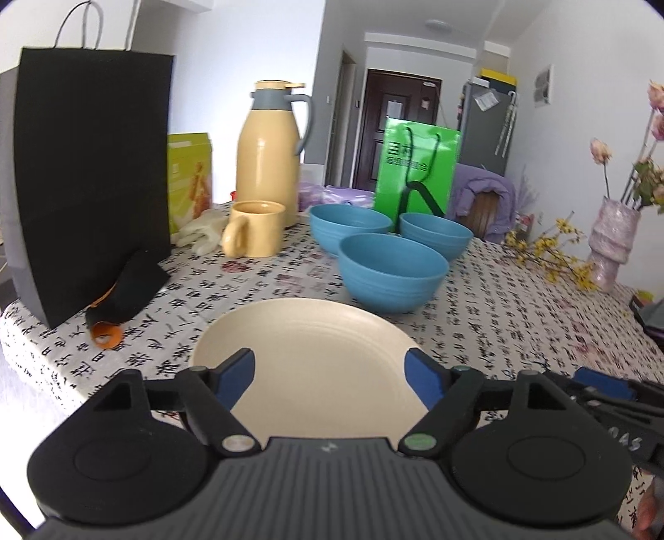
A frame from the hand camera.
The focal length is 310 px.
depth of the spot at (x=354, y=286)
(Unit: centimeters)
38 centimeters.
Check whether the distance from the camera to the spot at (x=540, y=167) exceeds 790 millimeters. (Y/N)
Y.
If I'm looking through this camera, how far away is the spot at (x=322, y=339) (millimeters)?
331 millimeters.
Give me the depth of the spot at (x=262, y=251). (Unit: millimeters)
508 millimeters.
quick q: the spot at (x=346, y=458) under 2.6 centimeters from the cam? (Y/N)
N.
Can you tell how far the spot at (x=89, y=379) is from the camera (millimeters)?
218 millimeters.
